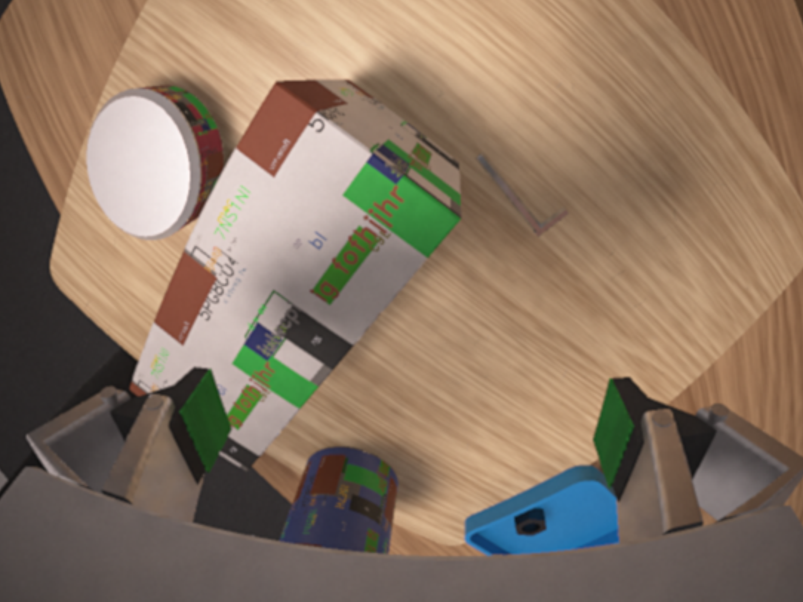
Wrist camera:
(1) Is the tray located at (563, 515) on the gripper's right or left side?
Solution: Pretty sure it's right.
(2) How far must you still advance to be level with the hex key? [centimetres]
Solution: The hex key is 14.0 centimetres ahead.
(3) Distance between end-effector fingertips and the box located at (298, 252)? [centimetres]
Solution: I estimate 6.6 centimetres.
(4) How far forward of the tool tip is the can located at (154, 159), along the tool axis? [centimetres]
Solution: Around 11.3 centimetres to go.
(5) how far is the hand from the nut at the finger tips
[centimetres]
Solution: 28.5 centimetres in a straight line.
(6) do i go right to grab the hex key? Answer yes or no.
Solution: Yes.
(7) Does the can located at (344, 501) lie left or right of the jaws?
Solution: Left.
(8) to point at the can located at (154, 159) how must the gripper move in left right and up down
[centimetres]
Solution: 14.0 centimetres left and 4.6 centimetres up to line up with the can located at (154, 159).
